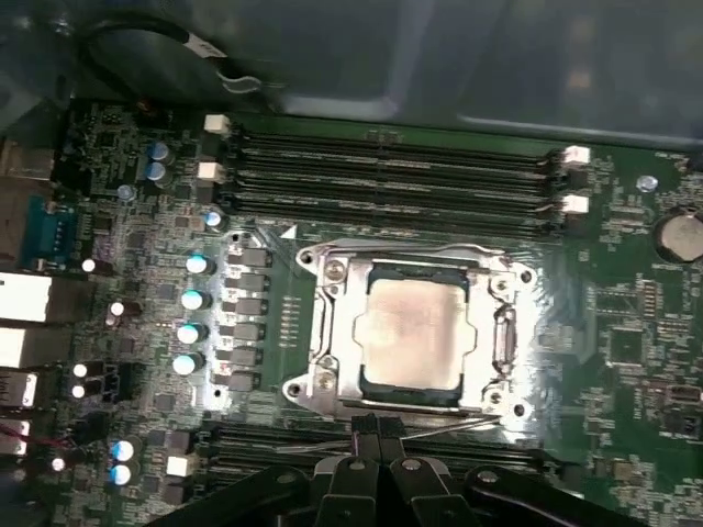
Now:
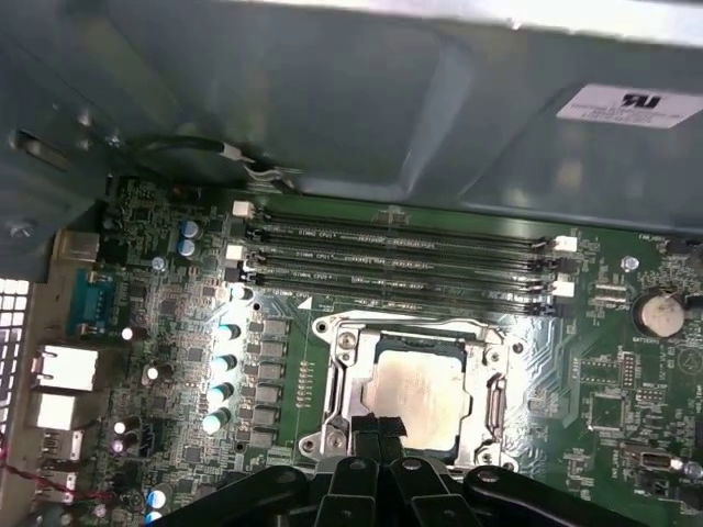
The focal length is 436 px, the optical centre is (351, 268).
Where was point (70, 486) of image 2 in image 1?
[23, 436]
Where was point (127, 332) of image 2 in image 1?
[89, 263]
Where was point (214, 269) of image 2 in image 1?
[187, 197]
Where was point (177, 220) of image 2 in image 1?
[146, 145]
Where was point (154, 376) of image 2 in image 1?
[119, 312]
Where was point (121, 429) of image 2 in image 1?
[82, 372]
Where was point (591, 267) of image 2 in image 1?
[604, 188]
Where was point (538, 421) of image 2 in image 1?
[551, 357]
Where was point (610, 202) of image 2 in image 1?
[625, 101]
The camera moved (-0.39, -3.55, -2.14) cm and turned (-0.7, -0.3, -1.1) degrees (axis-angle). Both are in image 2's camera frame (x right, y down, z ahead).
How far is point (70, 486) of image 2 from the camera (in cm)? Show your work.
Same point in image 1: (23, 436)
Lens distortion: small
Corrected for the turn = (23, 436) rotated by (0.7, 0.3, 1.1) degrees = (25, 423)
Shift in y = 423 - 486 = -63 px
Pixels from centre = 423 - 268 = 155 px
Depth = (focal length * move down - pixels from centre * move ahead) / shift = (436 * (-3.55) - 155 * (-2.14)) / (-63) = (-1547.8 - (-331.7)) / (-63) = -1216.1 / (-63) = 19.3 cm
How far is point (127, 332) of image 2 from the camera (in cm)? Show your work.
Same point in image 1: (89, 263)
Lens distortion: small
Corrected for the turn = (89, 263) rotated by (0.7, 0.3, 1.1) degrees = (92, 253)
Shift in y = 253 - 332 = -79 px
Pixels from centre = 253 - 268 = -15 px
Depth = (focal length * move down - pixels from centre * move ahead) / shift = (436 * (-3.55) - (-15) * (-2.14)) / (-79) = (-1547.8 - 32.1) / (-79) = -1579.9 / (-79) = 20.0 cm
